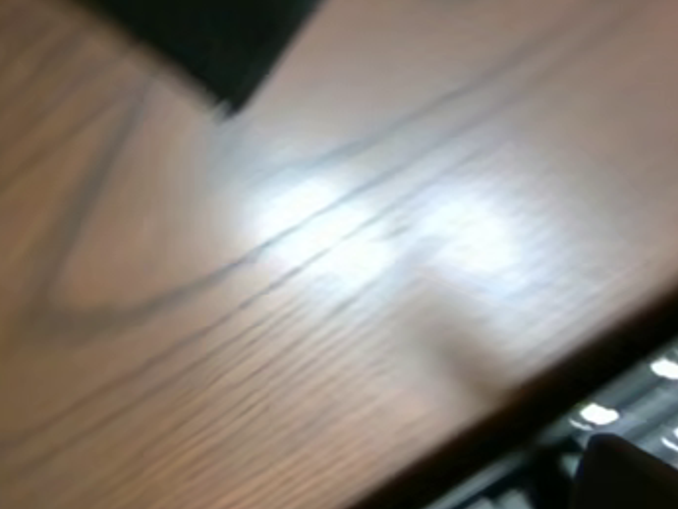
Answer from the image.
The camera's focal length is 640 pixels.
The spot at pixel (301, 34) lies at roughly 20.0cm from the camera.
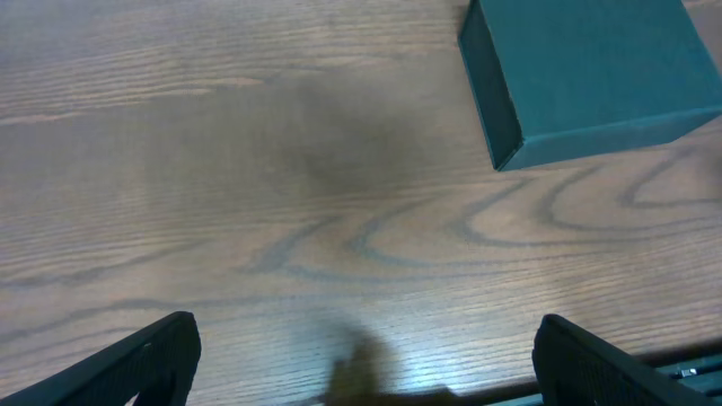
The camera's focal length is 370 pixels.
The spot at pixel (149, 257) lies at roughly 38.8cm from the camera.
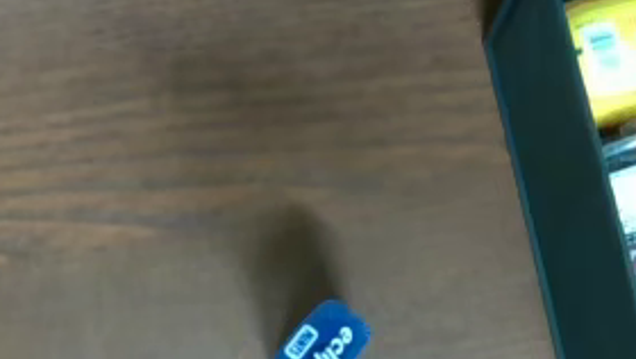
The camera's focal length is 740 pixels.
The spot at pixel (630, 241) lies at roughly 28.8cm from the camera.
